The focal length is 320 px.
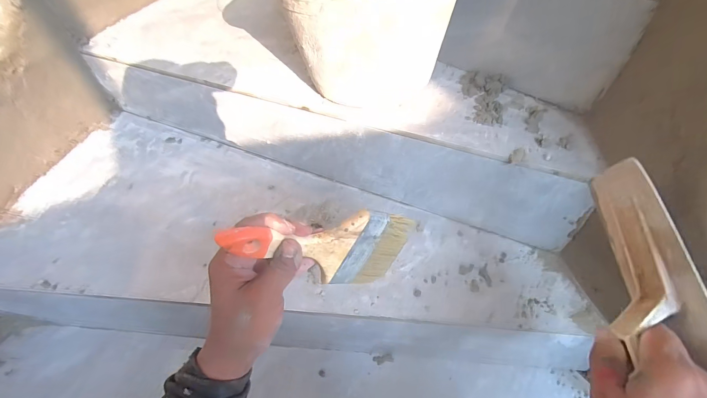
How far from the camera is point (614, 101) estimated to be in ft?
1.298

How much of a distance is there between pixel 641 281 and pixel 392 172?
32.9 centimetres

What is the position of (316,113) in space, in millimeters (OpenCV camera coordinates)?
(-59, -136, 509)

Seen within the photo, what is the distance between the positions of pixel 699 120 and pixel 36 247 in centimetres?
90.8

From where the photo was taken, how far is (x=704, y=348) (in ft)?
0.791

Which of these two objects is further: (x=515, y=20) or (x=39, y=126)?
(x=39, y=126)

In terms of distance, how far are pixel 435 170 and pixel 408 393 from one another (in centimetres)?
35.9

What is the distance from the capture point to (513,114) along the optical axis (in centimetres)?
46.2

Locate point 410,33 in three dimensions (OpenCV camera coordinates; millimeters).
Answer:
(77, -223, 436)

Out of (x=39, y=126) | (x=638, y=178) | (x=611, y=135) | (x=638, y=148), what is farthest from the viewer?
(x=39, y=126)

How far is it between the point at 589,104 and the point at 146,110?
2.838 feet

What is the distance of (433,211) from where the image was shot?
54.0cm

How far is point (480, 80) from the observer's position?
50.9 cm

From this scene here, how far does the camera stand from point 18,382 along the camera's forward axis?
0.575m

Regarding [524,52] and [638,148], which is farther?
[524,52]

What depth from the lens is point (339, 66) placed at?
0.426 meters

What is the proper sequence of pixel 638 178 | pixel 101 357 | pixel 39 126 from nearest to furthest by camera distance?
pixel 638 178 → pixel 101 357 → pixel 39 126

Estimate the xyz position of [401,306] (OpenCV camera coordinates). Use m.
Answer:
(0.066, 0.150, 0.451)

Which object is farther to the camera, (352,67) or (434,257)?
(434,257)

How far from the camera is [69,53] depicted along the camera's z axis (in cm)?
69.8

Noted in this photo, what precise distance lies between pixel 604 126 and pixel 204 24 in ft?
2.602

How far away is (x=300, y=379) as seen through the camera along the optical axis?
541mm

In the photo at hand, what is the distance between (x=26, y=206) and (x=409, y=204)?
2.362 ft
